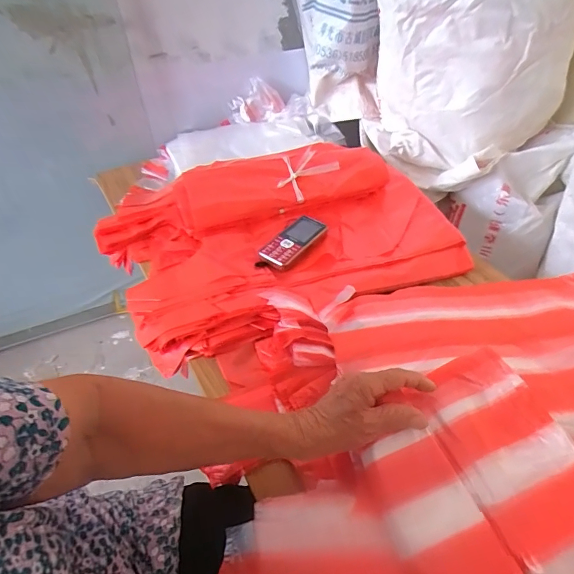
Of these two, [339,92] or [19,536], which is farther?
[339,92]

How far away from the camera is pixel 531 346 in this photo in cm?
43.6

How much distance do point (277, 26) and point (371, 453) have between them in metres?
0.832

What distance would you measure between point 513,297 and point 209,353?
38.6cm

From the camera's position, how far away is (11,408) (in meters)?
0.264

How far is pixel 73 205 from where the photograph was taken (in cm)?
100.3

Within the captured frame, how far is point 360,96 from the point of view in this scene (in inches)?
34.12

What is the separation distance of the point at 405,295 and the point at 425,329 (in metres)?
0.061

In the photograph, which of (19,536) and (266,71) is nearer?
(19,536)

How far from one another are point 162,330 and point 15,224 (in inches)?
29.40

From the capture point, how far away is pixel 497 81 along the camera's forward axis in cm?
69.2

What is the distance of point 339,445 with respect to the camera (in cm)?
36.0

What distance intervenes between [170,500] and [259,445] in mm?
160

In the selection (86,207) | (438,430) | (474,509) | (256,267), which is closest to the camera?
(474,509)

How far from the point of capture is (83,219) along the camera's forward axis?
3.392 feet

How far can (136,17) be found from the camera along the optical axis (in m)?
0.715

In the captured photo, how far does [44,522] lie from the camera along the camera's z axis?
302 mm

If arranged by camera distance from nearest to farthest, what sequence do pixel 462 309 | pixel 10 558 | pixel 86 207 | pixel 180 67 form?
pixel 10 558 < pixel 462 309 < pixel 180 67 < pixel 86 207

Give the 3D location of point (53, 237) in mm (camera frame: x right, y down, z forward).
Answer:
(-615, -129, 1050)

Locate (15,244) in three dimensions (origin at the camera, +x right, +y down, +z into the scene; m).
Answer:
(-0.705, -0.109, 1.036)

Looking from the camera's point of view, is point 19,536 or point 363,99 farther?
point 363,99

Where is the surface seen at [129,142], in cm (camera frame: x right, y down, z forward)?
(-34.3, -31.4, 86.7)

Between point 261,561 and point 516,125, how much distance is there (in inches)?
32.46
